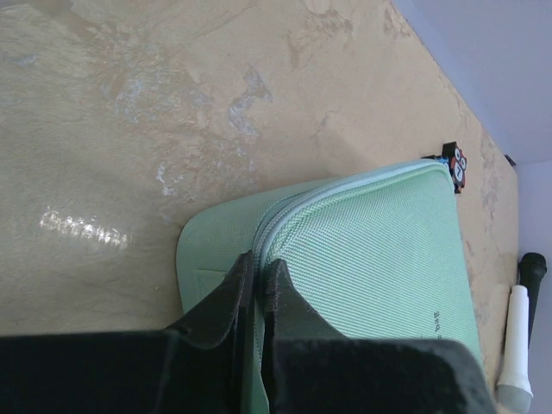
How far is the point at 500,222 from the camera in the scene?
0.670 metres

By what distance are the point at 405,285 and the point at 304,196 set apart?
0.334 ft

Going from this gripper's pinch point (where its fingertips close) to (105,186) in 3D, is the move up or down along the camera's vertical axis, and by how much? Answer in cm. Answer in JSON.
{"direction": "up", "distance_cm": 3.7}

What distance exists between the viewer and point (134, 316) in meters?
0.192

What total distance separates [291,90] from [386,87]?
171mm

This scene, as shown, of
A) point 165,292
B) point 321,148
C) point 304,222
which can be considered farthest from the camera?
point 321,148

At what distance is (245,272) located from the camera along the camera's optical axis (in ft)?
0.394

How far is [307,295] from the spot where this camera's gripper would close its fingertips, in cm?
2.8

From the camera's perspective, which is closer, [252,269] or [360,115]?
[252,269]

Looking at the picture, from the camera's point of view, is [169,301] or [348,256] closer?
[348,256]

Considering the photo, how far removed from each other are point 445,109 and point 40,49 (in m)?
0.529

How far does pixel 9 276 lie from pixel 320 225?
0.489 feet

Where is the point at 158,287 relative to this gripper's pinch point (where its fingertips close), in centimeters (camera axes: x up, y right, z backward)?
(-2.3, -6.6, -5.5)

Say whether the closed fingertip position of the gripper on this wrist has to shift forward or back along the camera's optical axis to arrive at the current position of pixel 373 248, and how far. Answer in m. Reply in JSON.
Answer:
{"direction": "forward", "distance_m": 0.045}

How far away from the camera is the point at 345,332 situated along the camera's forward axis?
0.575 feet

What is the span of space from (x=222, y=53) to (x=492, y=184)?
61.2cm

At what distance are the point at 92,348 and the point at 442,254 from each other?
0.861 ft

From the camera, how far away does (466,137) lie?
22.86 inches

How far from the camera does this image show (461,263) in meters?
0.274

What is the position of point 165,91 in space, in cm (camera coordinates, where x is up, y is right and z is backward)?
(7.6, -7.5, -21.6)

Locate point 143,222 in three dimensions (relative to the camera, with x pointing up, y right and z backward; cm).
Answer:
(-0.8, -8.2, -20.0)

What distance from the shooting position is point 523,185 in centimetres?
79.7

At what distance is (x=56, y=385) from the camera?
30mm

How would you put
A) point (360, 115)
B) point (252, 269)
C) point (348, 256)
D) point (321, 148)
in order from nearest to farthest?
point (252, 269) → point (348, 256) → point (321, 148) → point (360, 115)

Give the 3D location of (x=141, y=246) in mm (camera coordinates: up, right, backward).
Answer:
(-22, -83, -198)

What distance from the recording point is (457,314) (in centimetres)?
26.3

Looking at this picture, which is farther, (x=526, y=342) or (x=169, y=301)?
(x=526, y=342)
